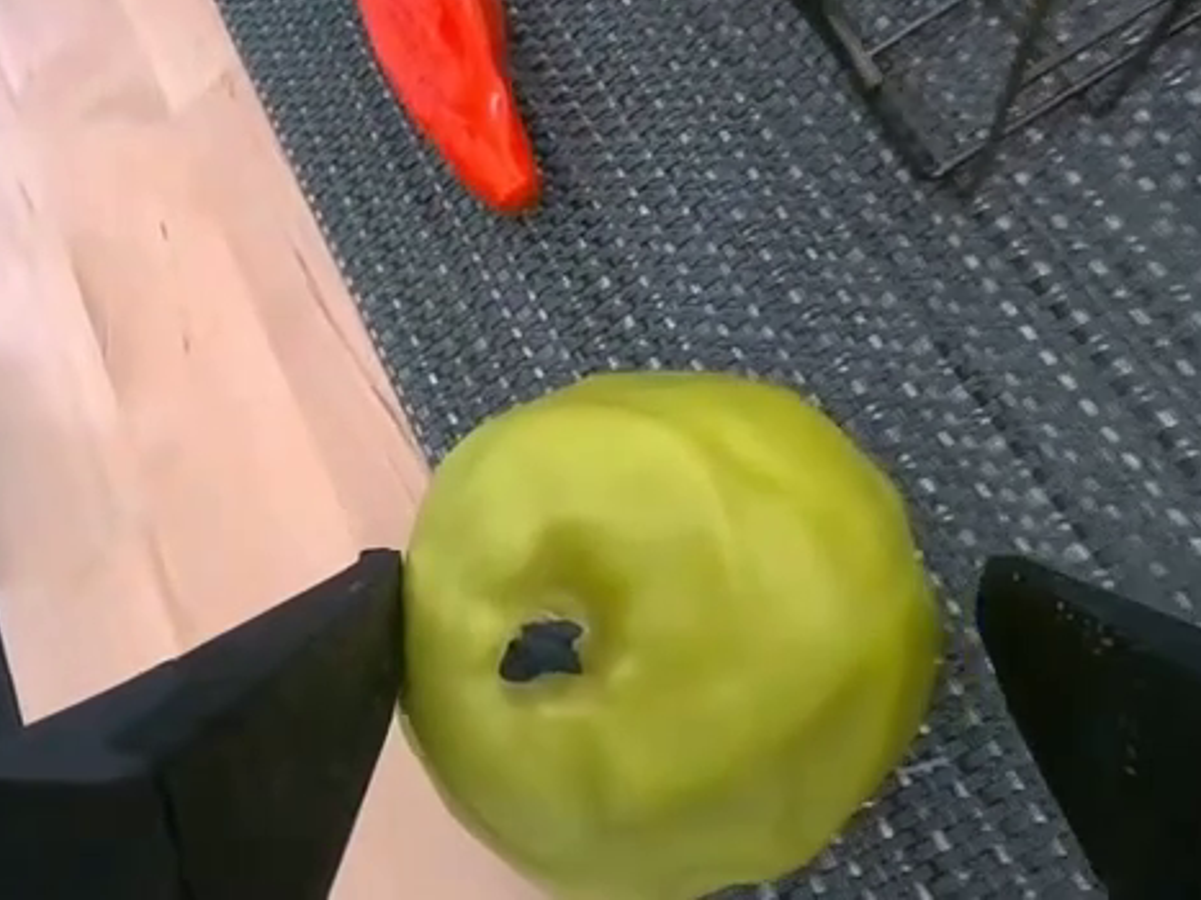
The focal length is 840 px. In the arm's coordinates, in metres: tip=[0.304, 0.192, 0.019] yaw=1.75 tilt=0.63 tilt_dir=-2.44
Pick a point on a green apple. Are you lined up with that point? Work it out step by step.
Green apple: pixel (675, 628)
Going straight down, the gripper lands at: (705, 583)
Gap right in the image ~ 0.003 m
Gap up in the image ~ -0.006 m
Image right, in the arm's axes = (cos(yaw), sin(yaw)) = (cos(1.75), sin(1.75)) = (-0.178, 0.984)
Image up, in the arm's axes = (-sin(yaw), cos(yaw)) = (-0.984, -0.178)
Move = gap right * image right + gap up * image up = 0.003 * (-0.178, 0.984) + (-0.006) * (-0.984, -0.178) = (0.005, 0.004) m
Target = tip + move = (0.304, 0.192) + (0.005, 0.004) = (0.309, 0.196) m
Length of the move = sqrt(0.005**2 + 0.004**2) = 0.006 m
Lined up (within 0.02 m)? 0.006 < 0.02, so yes
